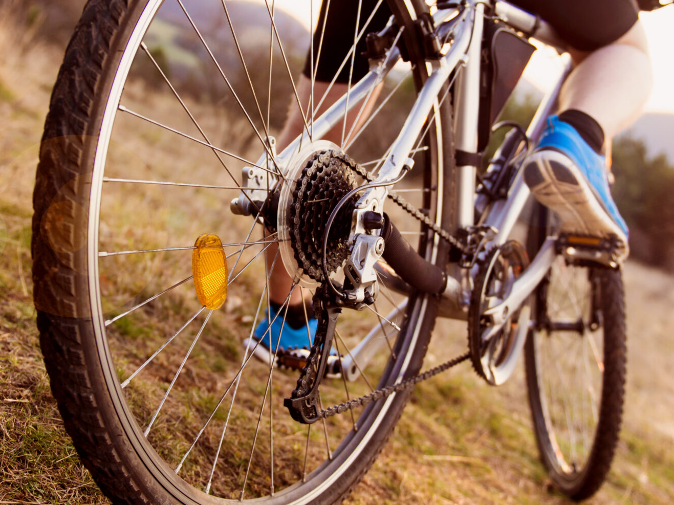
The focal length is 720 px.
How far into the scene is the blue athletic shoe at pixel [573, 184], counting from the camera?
approx. 86.1 centimeters
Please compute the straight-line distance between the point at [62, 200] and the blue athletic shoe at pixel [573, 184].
approx. 60.4 centimeters
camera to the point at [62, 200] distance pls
approx. 49.2 centimeters
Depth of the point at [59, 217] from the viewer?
approx. 49.4 centimeters
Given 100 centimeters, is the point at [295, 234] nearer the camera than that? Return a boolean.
true
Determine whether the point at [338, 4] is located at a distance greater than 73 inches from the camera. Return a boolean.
false
